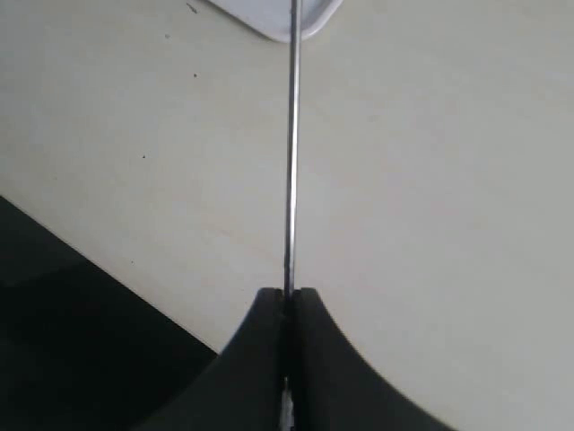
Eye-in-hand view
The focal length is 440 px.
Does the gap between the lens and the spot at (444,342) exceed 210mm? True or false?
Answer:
true
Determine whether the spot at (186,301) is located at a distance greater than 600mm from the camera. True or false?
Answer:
false
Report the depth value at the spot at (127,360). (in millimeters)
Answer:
316mm
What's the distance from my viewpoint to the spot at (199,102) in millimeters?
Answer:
355mm
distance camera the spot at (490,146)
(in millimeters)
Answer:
316mm
